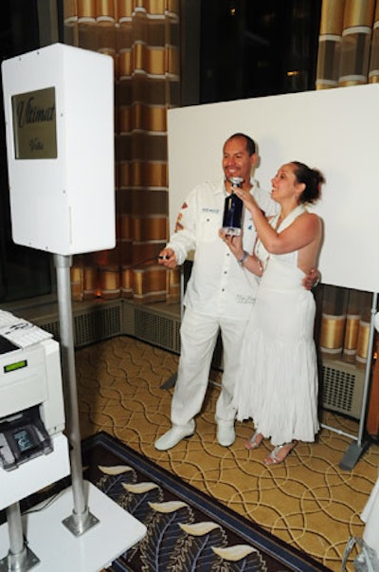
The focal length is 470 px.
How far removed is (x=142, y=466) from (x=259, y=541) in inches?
23.8

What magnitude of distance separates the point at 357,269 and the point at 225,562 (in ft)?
3.98

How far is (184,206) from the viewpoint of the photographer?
7.19 feet

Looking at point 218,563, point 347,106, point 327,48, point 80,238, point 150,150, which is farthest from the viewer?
point 150,150

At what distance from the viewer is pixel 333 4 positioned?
2170 millimetres

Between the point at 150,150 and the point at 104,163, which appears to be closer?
the point at 104,163

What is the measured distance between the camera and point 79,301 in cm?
338

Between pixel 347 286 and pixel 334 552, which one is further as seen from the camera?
pixel 347 286

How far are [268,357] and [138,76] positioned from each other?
211 cm

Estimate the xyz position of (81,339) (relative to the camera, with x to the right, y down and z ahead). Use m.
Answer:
(-0.76, 0.37, 3.28)

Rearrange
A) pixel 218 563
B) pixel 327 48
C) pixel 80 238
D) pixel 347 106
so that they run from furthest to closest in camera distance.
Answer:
pixel 327 48
pixel 347 106
pixel 218 563
pixel 80 238

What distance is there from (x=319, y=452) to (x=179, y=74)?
248 centimetres

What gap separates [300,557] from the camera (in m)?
1.59

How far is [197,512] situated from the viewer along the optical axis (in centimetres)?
179

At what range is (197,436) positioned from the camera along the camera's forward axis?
229cm

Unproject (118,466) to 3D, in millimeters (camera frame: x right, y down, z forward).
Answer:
(-310, 790, 2057)

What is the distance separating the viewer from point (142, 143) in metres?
3.21

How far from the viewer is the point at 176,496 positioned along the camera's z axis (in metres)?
1.87

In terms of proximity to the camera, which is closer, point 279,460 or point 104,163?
point 104,163

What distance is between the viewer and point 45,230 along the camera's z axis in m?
1.37

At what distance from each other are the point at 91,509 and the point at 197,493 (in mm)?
420

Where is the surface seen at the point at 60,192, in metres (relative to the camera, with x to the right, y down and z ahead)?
(-0.35, -0.26, 1.28)

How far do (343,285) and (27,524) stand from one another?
5.06 feet
